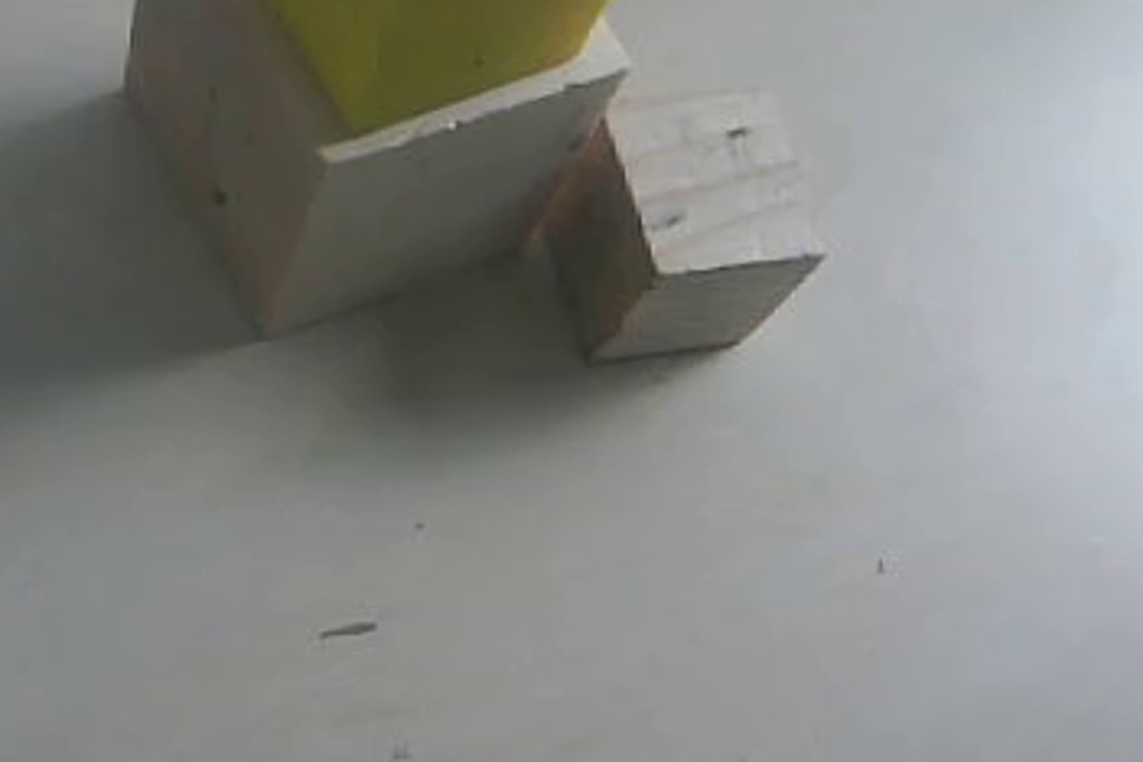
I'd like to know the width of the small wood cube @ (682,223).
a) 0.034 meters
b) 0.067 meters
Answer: b
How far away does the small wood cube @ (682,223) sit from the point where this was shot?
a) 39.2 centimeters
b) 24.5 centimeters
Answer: a
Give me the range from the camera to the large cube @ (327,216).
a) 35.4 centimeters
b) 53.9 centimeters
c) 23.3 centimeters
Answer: a
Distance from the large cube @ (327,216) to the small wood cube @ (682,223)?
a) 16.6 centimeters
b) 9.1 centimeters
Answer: b
